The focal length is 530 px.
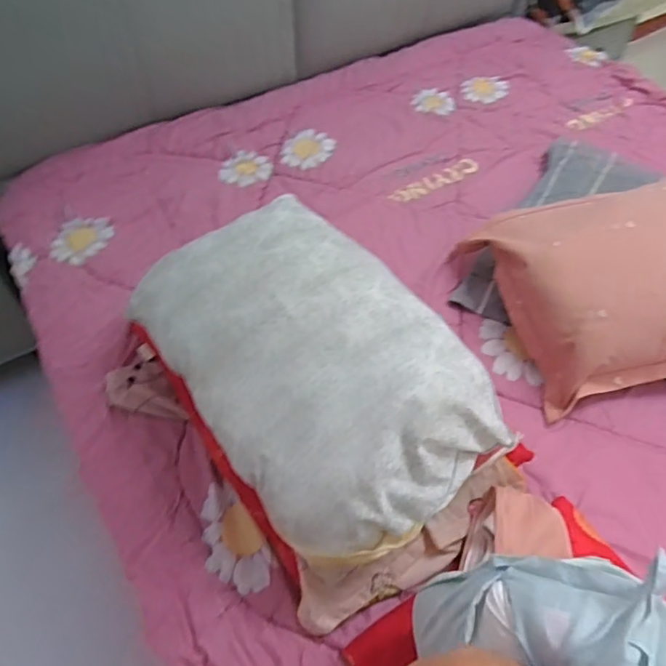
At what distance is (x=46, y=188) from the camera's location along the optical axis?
46.97 inches

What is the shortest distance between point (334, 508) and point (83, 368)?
1.901ft

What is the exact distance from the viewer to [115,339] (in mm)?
1005

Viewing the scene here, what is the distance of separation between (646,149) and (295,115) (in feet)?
3.019

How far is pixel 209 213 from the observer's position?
1.190m

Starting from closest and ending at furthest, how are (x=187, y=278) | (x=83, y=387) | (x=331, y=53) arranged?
1. (x=187, y=278)
2. (x=83, y=387)
3. (x=331, y=53)

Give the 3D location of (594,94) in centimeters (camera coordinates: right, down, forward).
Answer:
(73.1, -66.6, 148.1)

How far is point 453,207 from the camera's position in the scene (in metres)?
1.229

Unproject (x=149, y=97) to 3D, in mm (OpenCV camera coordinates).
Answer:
(-451, -579, 1300)

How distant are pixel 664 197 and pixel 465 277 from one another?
1.220 feet

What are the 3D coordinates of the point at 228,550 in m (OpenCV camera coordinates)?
(-0.152, 0.318, 0.773)

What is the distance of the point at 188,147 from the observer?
131.2 centimetres

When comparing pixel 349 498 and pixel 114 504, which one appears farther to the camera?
pixel 114 504

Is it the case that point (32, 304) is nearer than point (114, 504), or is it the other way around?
point (114, 504)

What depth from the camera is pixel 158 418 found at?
889 millimetres

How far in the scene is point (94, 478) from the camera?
2.813ft

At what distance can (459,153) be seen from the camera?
4.359 ft

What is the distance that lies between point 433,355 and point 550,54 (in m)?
1.367

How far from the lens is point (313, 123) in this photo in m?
1.409

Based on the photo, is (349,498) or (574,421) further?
(574,421)

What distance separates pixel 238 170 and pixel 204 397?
73.9 centimetres

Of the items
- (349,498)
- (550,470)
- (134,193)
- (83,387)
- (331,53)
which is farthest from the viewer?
(331,53)

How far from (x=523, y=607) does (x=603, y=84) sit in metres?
1.533
